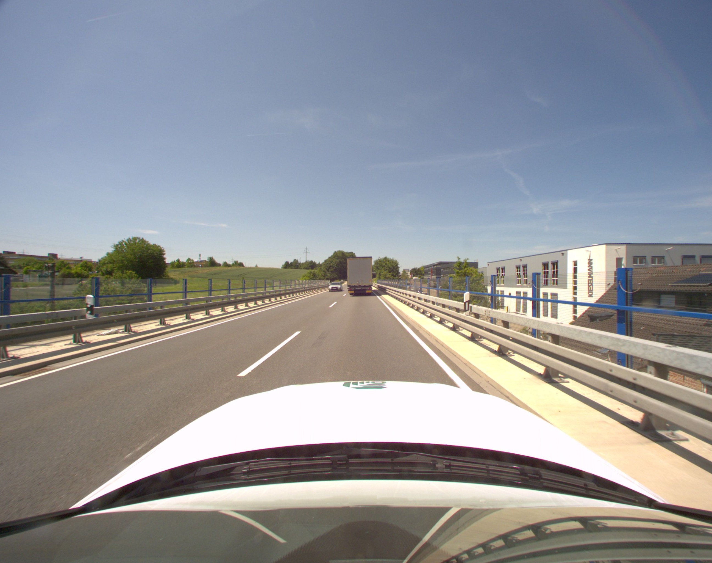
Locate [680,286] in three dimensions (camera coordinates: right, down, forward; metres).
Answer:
(22.08, 0.42, 18.40)

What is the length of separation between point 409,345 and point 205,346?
5.11 metres

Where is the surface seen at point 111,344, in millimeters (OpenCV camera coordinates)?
(-6184, 1587, 6600)

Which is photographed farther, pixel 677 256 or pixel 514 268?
pixel 514 268

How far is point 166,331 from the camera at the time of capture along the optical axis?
8.34m

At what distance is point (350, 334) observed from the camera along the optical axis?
7.82 metres

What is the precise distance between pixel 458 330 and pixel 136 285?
53256 millimetres

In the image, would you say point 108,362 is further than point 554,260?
No

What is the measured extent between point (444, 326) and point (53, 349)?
9.79 meters

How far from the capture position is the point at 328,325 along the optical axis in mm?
9517

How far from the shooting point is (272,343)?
680 centimetres

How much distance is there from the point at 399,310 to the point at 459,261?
45.3 feet

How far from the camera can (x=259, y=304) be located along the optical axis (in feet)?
57.4

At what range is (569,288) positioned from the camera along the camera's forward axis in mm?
54123

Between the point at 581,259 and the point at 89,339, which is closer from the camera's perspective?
the point at 89,339

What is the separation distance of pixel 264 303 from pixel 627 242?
195 feet

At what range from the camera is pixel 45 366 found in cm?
514

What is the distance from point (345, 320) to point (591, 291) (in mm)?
57311

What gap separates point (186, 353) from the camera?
19.7 feet

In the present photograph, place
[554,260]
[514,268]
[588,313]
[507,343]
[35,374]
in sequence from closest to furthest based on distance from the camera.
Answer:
1. [507,343]
2. [35,374]
3. [588,313]
4. [554,260]
5. [514,268]

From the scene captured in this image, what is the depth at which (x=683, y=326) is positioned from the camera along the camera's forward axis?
56.6ft

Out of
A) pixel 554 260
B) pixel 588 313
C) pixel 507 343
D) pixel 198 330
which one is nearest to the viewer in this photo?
pixel 507 343

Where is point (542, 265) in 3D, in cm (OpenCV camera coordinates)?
(4261, -324, 6261)
